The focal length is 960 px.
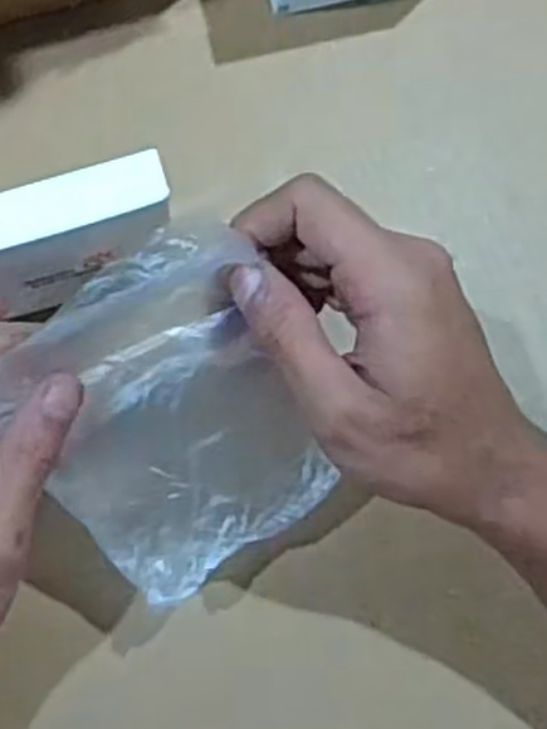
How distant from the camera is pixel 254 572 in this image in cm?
40.4

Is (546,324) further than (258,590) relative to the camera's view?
Yes

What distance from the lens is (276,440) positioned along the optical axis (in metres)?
0.377

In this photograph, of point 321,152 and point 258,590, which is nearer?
point 258,590

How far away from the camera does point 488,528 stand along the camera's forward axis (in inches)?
13.09

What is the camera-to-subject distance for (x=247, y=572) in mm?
404

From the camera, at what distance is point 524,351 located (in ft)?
1.460

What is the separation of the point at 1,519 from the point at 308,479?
0.123 m

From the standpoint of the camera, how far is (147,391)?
34.3 centimetres

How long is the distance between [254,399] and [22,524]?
0.340 feet

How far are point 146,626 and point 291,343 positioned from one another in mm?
150

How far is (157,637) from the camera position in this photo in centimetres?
39.7

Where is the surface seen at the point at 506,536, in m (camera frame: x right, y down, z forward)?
(0.076, 0.057, 0.334)

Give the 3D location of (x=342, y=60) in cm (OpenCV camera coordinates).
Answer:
(3.2, -14.6, 47.0)

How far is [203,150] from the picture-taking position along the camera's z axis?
446 mm

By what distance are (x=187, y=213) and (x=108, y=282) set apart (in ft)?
0.362

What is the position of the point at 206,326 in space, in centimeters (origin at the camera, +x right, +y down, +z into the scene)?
(-2.4, -1.4, 34.4)

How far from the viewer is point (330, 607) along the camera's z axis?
1.328ft

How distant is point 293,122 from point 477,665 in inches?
9.93

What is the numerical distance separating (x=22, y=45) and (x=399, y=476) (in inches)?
10.96

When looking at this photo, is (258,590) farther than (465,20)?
No
